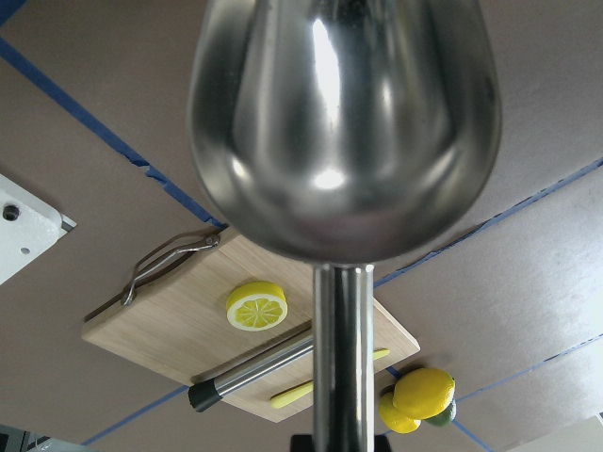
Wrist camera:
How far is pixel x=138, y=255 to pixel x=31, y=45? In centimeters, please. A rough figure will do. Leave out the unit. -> 19
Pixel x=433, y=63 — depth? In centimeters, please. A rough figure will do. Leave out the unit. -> 10
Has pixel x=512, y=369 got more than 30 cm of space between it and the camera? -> Yes.
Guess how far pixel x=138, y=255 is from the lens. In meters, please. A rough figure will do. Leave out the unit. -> 0.39
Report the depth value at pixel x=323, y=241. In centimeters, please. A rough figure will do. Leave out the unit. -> 10
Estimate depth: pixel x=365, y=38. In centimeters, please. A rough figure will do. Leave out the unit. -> 9
